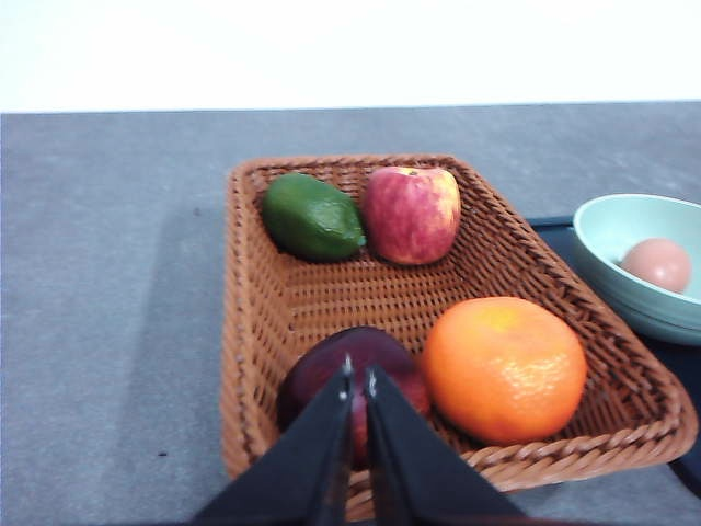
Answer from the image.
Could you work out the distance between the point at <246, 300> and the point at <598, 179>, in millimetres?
455
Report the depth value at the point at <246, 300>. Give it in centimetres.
25.5
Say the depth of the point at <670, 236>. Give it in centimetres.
38.7
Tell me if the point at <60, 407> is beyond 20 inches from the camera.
no
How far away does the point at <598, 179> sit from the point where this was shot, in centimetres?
55.8
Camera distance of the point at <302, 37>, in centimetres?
65.1
